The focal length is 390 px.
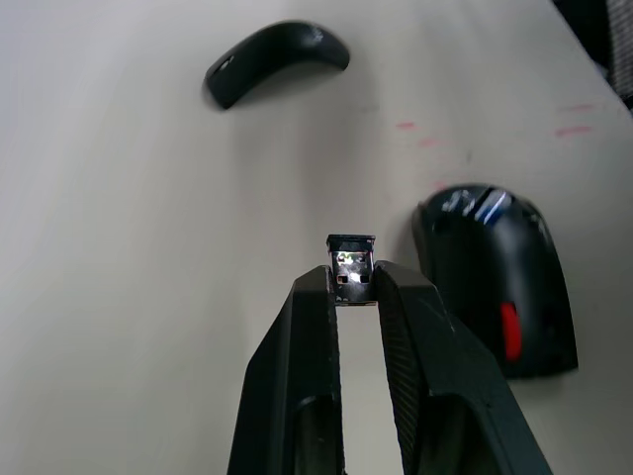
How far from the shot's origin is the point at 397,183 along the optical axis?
0.766ft

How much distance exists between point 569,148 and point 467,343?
217 millimetres

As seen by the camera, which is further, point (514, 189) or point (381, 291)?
point (514, 189)

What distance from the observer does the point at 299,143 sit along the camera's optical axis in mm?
264

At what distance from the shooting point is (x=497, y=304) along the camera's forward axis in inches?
6.31

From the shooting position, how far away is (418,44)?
0.304 m

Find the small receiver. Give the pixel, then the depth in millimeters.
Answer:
[353, 262], 102 millimeters

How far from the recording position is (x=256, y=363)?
0.067m

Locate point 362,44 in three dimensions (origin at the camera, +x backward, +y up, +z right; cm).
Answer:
(-31.5, 15.8, 3.8)

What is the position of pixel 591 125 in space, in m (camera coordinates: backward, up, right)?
(-0.235, 0.069, 0.170)

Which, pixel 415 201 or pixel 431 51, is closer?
pixel 415 201

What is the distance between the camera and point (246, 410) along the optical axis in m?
0.060

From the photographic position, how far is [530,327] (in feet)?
0.511

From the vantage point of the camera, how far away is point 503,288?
163 millimetres

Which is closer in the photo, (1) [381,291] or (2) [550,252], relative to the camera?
(1) [381,291]

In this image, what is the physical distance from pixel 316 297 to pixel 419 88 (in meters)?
0.241

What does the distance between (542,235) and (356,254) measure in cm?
12.0

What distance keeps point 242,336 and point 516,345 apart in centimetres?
12.4
